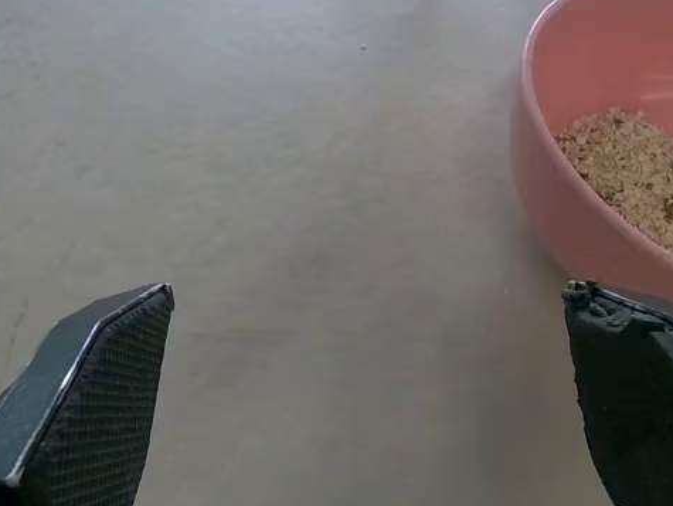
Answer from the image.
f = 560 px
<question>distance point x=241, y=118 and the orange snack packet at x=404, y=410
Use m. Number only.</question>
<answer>Not in the image.</answer>
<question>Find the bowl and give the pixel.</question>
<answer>x=643, y=133</answer>
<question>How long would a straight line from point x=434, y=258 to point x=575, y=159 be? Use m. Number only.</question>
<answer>0.067</answer>
